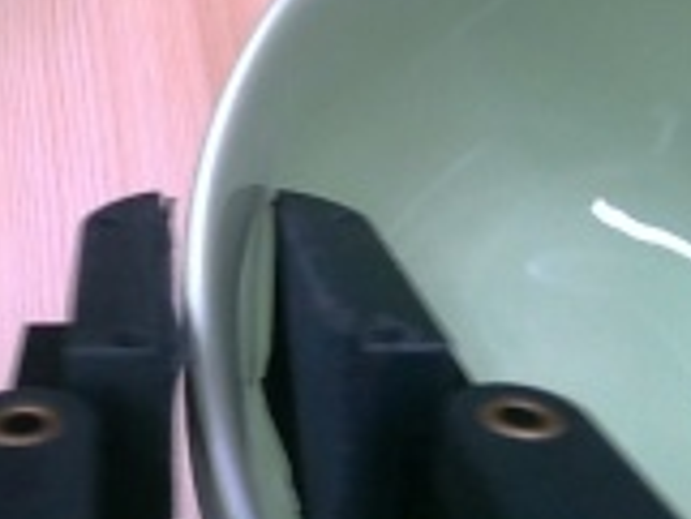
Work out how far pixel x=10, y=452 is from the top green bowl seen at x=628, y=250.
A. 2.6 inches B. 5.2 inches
B.

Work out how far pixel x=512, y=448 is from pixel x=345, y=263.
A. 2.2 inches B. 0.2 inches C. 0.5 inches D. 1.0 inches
D.

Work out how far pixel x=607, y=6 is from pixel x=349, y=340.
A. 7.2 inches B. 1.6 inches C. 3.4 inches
C.

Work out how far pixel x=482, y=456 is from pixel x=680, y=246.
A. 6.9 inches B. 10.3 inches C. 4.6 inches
C.

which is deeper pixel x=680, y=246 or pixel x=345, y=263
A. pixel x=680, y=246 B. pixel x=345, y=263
A.

